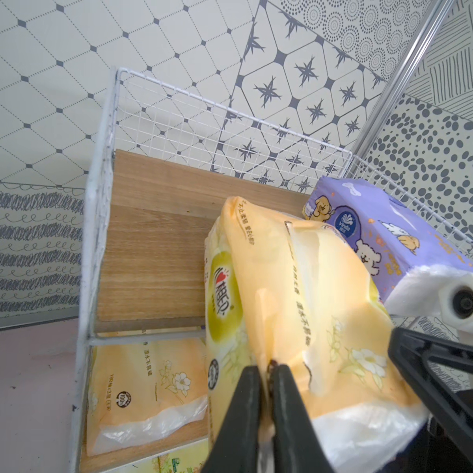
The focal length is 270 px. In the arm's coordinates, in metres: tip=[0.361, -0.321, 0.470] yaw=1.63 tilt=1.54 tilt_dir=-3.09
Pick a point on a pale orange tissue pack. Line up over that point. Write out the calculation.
Pale orange tissue pack: at (302, 287)
Going straight down, the gripper lands at: (266, 380)
Offset right in the image ≈ 0.012 m
Offset up in the image ≈ 0.037 m
Image right, in the arm's axes = (cos(yaw), sin(yaw)) = (cos(1.63), sin(1.63)) = (-0.059, 0.998)
Image up, in the arm's axes = (-sin(yaw), cos(yaw)) = (-0.998, -0.059)
Move = offset right × image right + offset up × image up = 0.012 × (-0.059, 0.998) + 0.037 × (-0.998, -0.059) = (-0.038, 0.010) m
Goal = tip + move = (0.361, -0.321) + (-0.038, 0.010) = (0.323, -0.311) m
Length of the move = √((-0.038)² + 0.010²) = 0.039 m
Already lined up (within 0.02 m)? 0.039 ≥ 0.02, so no
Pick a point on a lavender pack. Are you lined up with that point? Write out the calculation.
Lavender pack: at (384, 228)
Going straight down, the gripper lands at: (266, 380)
Offset right in the image ≈ 0.091 m
Offset up in the image ≈ 0.126 m
Image right, in the arm's axes = (cos(yaw), sin(yaw)) = (cos(1.63), sin(1.63)) = (-0.059, 0.998)
Image up, in the arm's axes = (-sin(yaw), cos(yaw)) = (-0.998, -0.059)
Move = offset right × image right + offset up × image up = 0.091 × (-0.059, 0.998) + 0.126 × (-0.998, -0.059) = (-0.131, 0.083) m
Goal = tip + move = (0.361, -0.321) + (-0.131, 0.083) = (0.230, -0.238) m
Length of the move = √((-0.131)² + 0.083²) = 0.155 m
Lined up (within 0.02 m)? 0.155 ≥ 0.02, so no
